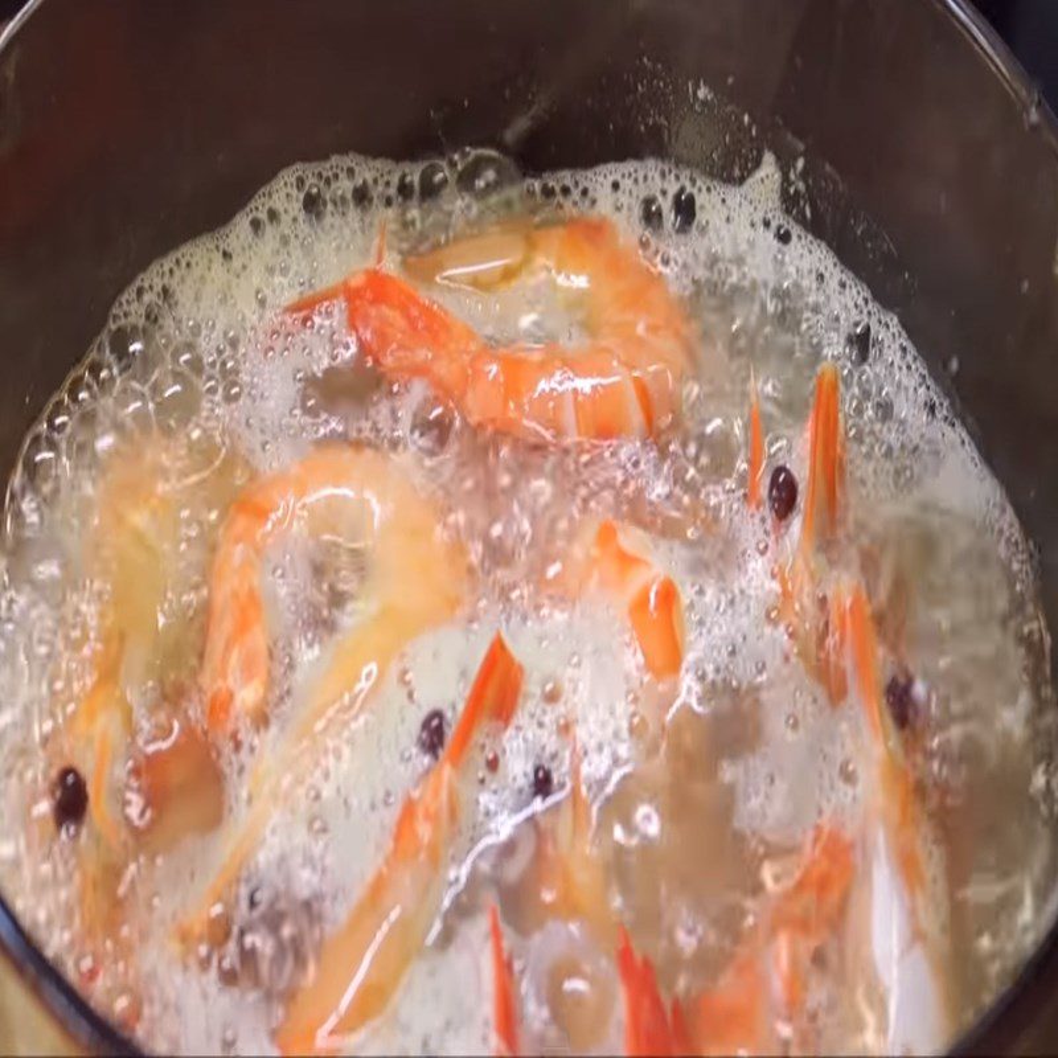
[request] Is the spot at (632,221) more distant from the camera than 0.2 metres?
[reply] Yes.
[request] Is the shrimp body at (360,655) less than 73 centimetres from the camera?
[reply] Yes.
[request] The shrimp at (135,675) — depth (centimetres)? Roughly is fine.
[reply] 34
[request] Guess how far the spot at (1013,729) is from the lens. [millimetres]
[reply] 339
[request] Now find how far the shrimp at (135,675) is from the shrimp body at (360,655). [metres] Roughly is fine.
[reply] 0.03
